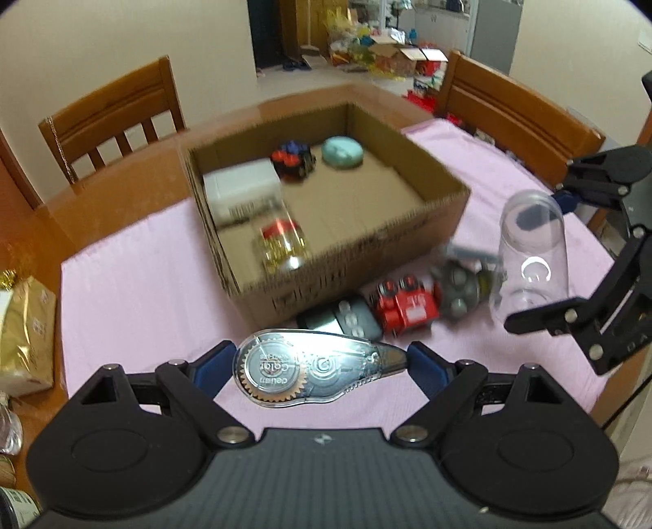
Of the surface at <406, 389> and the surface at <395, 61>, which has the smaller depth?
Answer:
the surface at <406, 389>
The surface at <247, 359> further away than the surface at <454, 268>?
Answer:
no
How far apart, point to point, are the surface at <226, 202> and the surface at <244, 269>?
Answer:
about 7.4 centimeters
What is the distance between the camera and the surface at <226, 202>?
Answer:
about 30.3 centimeters
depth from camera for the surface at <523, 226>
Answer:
about 16.4 centimeters
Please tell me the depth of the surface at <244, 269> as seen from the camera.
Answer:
about 29.4 centimeters
